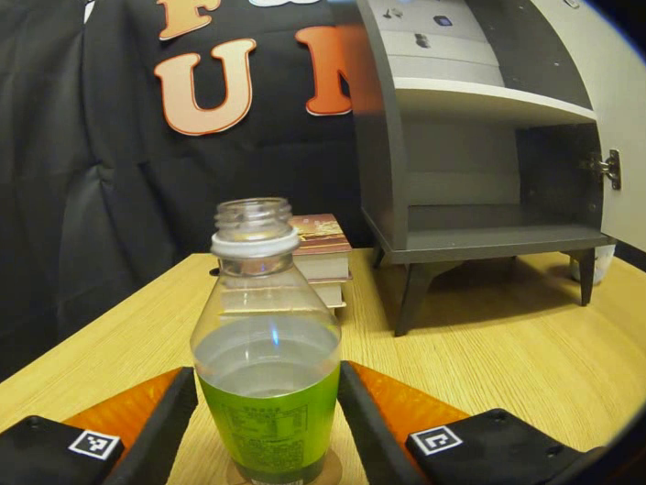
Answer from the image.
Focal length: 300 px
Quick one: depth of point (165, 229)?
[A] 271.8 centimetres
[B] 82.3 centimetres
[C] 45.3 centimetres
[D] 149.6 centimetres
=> [B]
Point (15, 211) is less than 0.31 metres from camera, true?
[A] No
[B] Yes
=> [A]
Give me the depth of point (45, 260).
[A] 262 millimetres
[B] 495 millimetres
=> [B]
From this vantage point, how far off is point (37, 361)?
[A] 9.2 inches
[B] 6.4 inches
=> [A]
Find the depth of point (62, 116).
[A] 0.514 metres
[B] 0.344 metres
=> [A]
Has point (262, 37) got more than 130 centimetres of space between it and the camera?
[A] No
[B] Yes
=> [A]
